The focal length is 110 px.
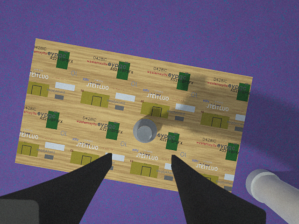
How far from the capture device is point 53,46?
0.341m

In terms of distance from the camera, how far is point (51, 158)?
0.344 meters

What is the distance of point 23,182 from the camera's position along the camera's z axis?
0.345 m

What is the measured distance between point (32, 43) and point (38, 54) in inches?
1.40

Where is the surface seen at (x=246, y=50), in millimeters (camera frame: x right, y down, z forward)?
(288, -184, 342)

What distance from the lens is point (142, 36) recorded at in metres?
0.341

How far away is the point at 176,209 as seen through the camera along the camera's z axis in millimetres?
346

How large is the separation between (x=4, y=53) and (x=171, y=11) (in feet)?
1.680

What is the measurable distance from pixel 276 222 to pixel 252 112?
342 millimetres

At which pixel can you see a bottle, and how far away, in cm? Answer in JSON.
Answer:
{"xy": [145, 130], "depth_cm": 22.9}

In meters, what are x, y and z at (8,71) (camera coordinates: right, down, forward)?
(-0.417, -0.120, 0.342)

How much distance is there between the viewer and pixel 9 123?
1.126ft

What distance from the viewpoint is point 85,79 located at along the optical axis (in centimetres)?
34.2

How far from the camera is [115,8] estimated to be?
0.340 m

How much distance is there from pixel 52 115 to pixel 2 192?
0.277 meters
